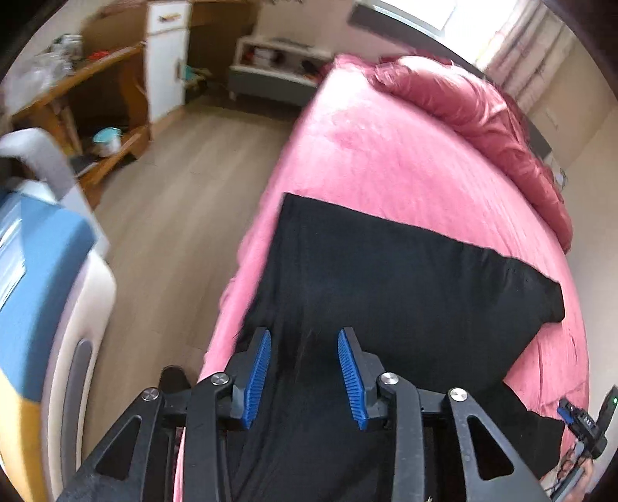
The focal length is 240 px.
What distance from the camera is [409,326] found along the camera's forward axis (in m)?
0.215

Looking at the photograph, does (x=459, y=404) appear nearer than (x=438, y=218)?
Yes

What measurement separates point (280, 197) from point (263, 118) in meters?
1.186

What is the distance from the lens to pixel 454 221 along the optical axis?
344 millimetres

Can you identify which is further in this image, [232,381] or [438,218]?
[438,218]

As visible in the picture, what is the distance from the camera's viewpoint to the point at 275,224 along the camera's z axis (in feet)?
0.818

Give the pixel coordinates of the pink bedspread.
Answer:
(386, 162)

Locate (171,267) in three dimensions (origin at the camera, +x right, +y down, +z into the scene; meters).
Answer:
(-0.408, -0.008, 0.655)

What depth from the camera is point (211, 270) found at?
0.690 metres

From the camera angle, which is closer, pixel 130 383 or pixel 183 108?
pixel 130 383

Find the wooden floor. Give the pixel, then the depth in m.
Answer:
[174, 201], 0.766 m

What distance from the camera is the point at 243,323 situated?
0.202m

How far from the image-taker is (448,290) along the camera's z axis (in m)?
0.249

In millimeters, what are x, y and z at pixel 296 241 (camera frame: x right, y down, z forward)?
(-7, -28, 236)

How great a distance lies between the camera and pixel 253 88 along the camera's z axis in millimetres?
1063

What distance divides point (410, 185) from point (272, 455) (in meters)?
0.410

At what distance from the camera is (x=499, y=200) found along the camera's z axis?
0.509 meters

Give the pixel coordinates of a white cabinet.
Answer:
(166, 54)

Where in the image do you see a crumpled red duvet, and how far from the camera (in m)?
(475, 112), 0.609 m

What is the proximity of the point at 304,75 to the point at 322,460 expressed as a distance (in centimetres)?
157.3

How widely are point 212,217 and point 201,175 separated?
0.791 ft
